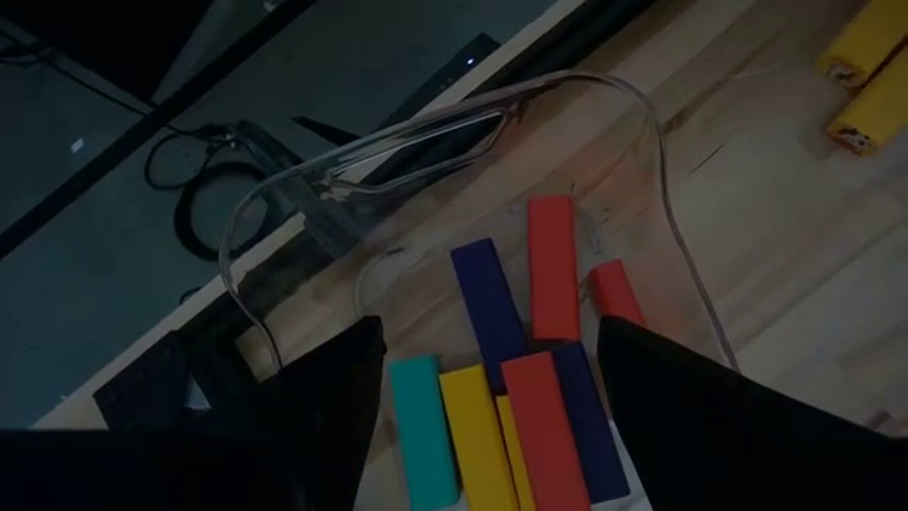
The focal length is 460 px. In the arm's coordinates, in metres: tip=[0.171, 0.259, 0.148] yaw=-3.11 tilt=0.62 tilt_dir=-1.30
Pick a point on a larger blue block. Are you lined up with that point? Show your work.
Larger blue block: pixel (497, 321)
Spot straight below the gripper: (521, 358)
Gap right in the picture ~ -0.011 m
Gap up in the picture ~ 0.019 m
Picture right, in the arm's axes = (cos(yaw), sin(yaw)) = (cos(-3.11), sin(-3.11)) = (-1.000, -0.032)
Picture up, in the arm's axes = (-sin(yaw), cos(yaw)) = (0.032, -1.000)
Move = gap right * picture right + gap up * picture up = -0.011 * (-1.000, -0.032) + 0.019 * (0.032, -1.000) = (0.012, -0.019) m
New position = tip + move = (0.171, 0.259) + (0.012, -0.019) = (0.183, 0.240) m
Distance to move = sqrt(0.012**2 + (-0.019)**2) = 0.022 m
Lined up (within 0.02 m)? 0.022 >= 0.02, so no
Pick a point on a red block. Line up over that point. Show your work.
Red block: pixel (531, 378)
Spot straight below the gripper: (521, 358)
Gap right in the picture ~ 0.005 m
Gap up in the picture ~ -0.009 m
Picture right, in the arm's axes = (cos(yaw), sin(yaw)) = (cos(-3.11), sin(-3.11)) = (-1.000, -0.032)
Picture up, in the arm's axes = (-sin(yaw), cos(yaw)) = (0.032, -1.000)
Move = gap right * picture right + gap up * picture up = 0.005 * (-1.000, -0.032) + (-0.009) * (0.032, -1.000) = (-0.005, 0.009) m
New position = tip + move = (0.171, 0.259) + (-0.005, 0.009) = (0.166, 0.268) m
Distance to move = sqrt((-0.005)**2 + 0.009**2) = 0.010 m
Lined up before moving (within 0.02 m)? 0.010 < 0.02, so yes
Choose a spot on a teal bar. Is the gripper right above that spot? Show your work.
Teal bar: pixel (433, 488)
Spot straight below the gripper: (521, 358)
Gap right in the picture ~ -0.046 m
Gap up in the picture ~ -0.063 m
Picture right, in the arm's axes = (cos(yaw), sin(yaw)) = (cos(-3.11), sin(-3.11)) = (-1.000, -0.032)
Picture up, in the arm's axes = (-sin(yaw), cos(yaw)) = (0.032, -1.000)
Move = gap right * picture right + gap up * picture up = -0.046 * (-1.000, -0.032) + (-0.063) * (0.032, -1.000) = (0.044, 0.064) m
New position = tip + move = (0.171, 0.259) + (0.044, 0.064) = (0.215, 0.323) m
Distance to move = sqrt(0.044**2 + 0.064**2) = 0.078 m
Lined up (within 0.02 m)? 0.078 >= 0.02, so no
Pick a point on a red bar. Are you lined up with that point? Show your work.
Red bar: pixel (549, 210)
Spot straight below the gripper: (521, 358)
Gap right in the picture ~ 0.018 m
Gap up in the picture ~ 0.077 m
Picture right, in the arm's axes = (cos(yaw), sin(yaw)) = (cos(-3.11), sin(-3.11)) = (-1.000, -0.032)
Picture up, in the arm's axes = (-sin(yaw), cos(yaw)) = (0.032, -1.000)
Move = gap right * picture right + gap up * picture up = 0.018 * (-1.000, -0.032) + 0.077 * (0.032, -1.000) = (-0.016, -0.078) m
New position = tip + move = (0.171, 0.259) + (-0.016, -0.078) = (0.155, 0.181) m
Distance to move = sqrt((-0.016)**2 + (-0.078)**2) = 0.080 m
Lined up (within 0.02 m)? 0.080 >= 0.02, so no
